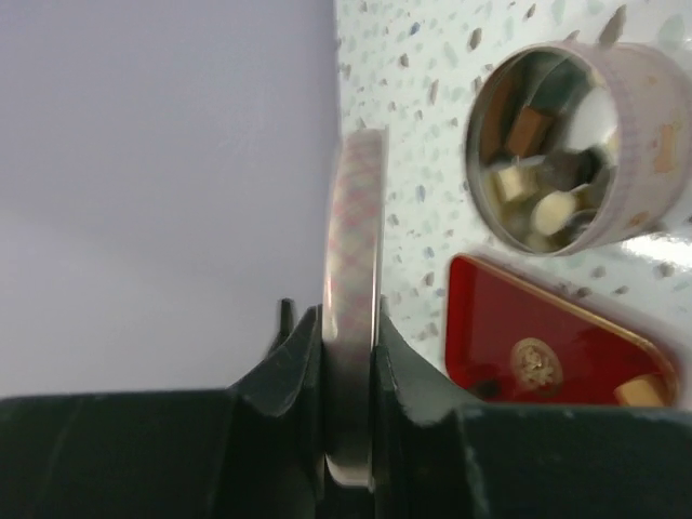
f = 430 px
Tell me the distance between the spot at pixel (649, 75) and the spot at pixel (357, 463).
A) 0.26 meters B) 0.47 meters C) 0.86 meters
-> A
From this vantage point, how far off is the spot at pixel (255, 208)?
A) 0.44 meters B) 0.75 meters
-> B
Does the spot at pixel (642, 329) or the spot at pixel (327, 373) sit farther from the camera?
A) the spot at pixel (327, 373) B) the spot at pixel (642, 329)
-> B
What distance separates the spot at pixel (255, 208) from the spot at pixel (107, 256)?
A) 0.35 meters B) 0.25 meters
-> B
